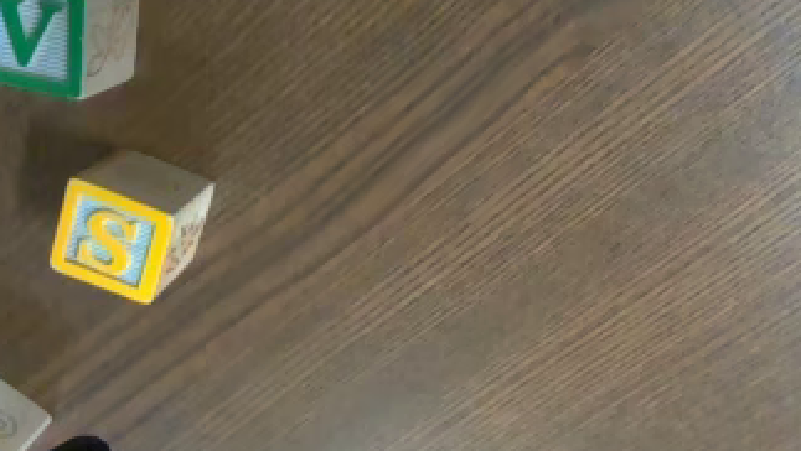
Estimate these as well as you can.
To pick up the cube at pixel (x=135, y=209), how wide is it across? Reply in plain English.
About 3.8 cm across.

